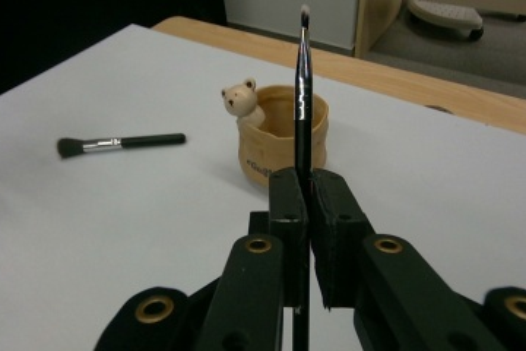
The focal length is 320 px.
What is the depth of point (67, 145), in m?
0.36
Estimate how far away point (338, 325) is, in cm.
22.5
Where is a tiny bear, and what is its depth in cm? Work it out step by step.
Location: (243, 106)
Edges: (237, 86), (249, 125)
Span in the image = sqrt((249 - 237)^2 + (125 - 86)^2) = 41 px
True span ≈ 3.2 cm
Distance from the camera = focal length * true span / span in the image = 320 * 3.2 / 41 = 25.0 cm
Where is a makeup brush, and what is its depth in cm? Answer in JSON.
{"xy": [72, 148], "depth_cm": 35.8}
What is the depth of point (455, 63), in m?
1.51
